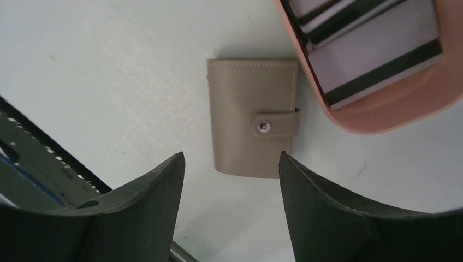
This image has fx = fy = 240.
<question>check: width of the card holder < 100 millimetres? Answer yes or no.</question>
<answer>Yes.</answer>
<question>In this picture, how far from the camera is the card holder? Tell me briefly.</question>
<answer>Roughly 190 millimetres from the viewpoint.</answer>
